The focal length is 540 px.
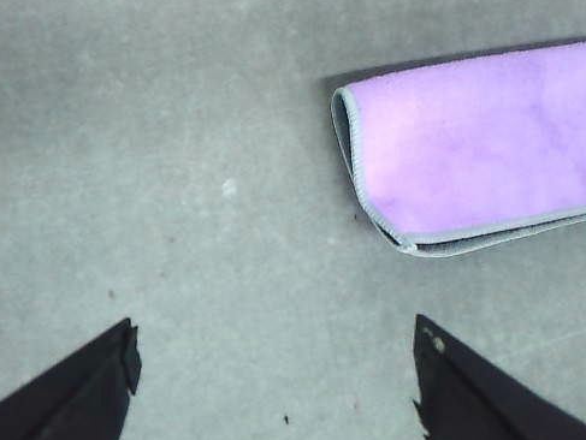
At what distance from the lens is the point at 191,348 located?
309mm

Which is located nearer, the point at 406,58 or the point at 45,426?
the point at 45,426

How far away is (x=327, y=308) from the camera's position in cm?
33.2

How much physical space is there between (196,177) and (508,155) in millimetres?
196

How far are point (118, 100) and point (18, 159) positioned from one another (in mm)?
60

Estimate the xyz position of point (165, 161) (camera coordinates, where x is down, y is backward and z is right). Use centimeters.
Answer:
(-3.3, -30.3, -7.1)

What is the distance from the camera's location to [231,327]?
1.036ft

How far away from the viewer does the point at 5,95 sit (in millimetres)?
278

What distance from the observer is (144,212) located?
0.300 meters

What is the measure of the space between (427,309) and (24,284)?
9.30 inches

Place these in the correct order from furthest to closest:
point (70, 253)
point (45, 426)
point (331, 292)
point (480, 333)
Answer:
point (480, 333) > point (331, 292) > point (70, 253) > point (45, 426)

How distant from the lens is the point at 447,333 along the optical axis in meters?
0.118

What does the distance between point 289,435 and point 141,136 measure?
0.193m

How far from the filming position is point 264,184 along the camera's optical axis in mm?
319

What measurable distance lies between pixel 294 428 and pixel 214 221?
5.17 inches

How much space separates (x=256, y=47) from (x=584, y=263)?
10.49 inches

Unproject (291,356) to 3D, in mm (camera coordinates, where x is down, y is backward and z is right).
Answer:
(81, -326, -1)

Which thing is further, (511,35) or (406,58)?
(511,35)

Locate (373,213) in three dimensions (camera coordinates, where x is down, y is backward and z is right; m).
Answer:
(-0.004, -0.318, 0.047)

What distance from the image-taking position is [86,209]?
0.956 feet

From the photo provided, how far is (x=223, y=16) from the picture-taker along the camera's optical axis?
31.0 cm

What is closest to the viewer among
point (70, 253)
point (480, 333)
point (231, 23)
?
point (70, 253)
